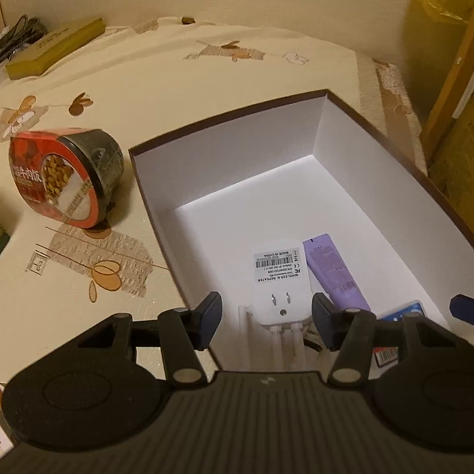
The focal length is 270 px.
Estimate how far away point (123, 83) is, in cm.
49.7
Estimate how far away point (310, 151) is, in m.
0.392
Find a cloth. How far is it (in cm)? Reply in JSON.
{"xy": [166, 73], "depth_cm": 52.1}
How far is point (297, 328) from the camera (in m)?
0.248
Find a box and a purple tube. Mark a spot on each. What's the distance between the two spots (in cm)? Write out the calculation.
Box: pixel (352, 120), depth ≈ 29.2 cm
Purple tube: pixel (333, 272), depth ≈ 28.5 cm
Difference across the image ≈ 17.7 cm
Depth difference = 29.2 − 28.5 = 0.7 cm
Total distance = √(difference across the image² + depth difference²) = √(17.7² + 0.7²) = 17.7 cm
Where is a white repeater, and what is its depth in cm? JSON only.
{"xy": [281, 280], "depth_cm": 25.6}
